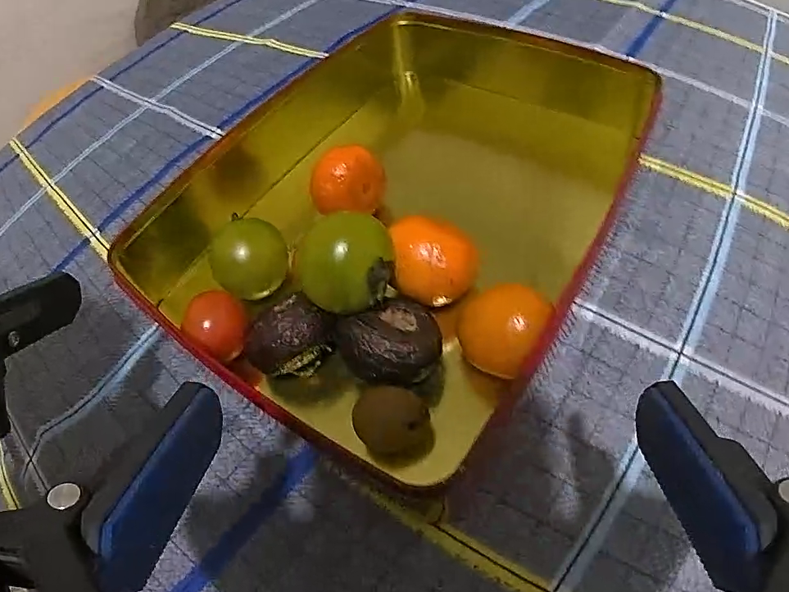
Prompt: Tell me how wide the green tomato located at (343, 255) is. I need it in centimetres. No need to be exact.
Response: I'd put it at 3 cm.

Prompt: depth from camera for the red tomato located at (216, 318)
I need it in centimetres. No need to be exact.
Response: It's 19 cm away.

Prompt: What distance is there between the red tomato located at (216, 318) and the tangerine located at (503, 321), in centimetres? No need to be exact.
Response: 11 cm

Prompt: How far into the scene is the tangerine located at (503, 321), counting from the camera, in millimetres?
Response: It's about 171 mm away.

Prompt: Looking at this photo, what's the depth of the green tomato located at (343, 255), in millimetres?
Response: Depth: 170 mm.

